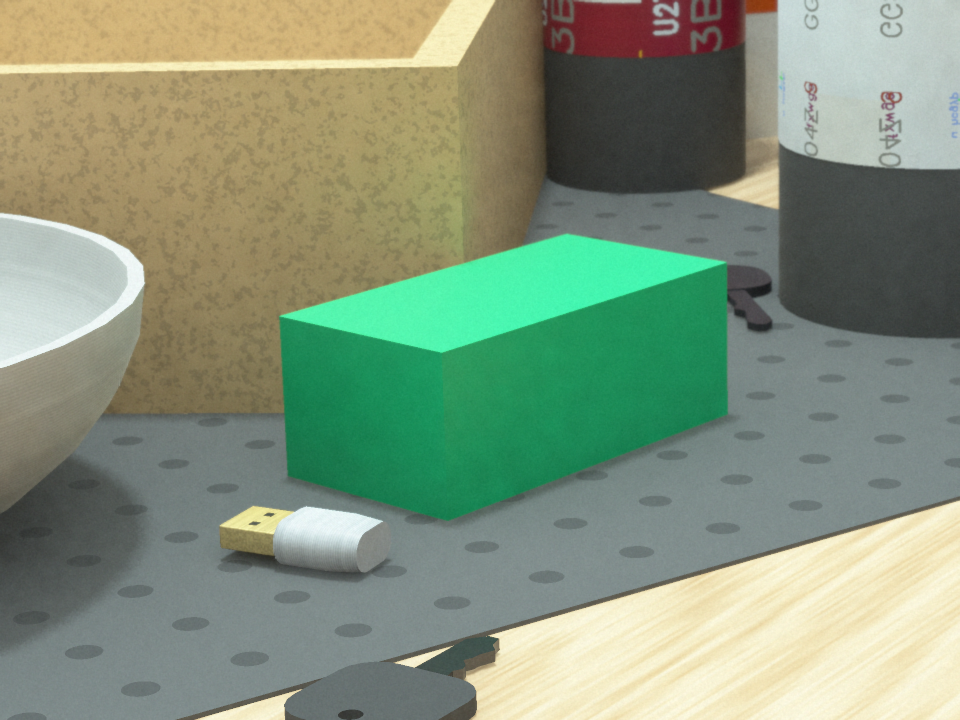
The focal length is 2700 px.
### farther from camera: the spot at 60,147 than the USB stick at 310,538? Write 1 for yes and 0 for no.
1

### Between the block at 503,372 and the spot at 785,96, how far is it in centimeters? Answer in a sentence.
It's about 15.4 cm.

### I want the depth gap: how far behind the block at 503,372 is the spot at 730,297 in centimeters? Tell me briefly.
14.1 cm, approximately.

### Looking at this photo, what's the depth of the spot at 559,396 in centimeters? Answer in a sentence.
I'd say 52.9 cm.

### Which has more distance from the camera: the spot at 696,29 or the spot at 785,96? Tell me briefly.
Looks like the spot at 696,29.

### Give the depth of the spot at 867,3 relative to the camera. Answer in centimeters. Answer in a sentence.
Its depth is about 60.8 cm.

